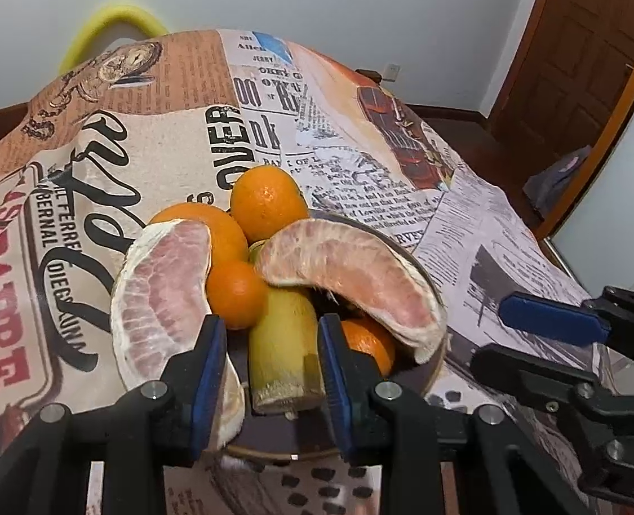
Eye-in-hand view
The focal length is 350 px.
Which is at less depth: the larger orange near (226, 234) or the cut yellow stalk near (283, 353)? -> the cut yellow stalk
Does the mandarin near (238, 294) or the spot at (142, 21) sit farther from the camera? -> the spot at (142, 21)
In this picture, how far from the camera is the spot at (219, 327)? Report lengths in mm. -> 108 millimetres
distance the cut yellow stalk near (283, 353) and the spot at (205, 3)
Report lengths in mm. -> 1304 millimetres
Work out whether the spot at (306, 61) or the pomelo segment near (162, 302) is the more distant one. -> the spot at (306, 61)
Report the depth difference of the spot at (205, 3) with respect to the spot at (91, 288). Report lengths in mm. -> 767 millimetres
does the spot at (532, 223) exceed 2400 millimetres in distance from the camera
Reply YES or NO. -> NO
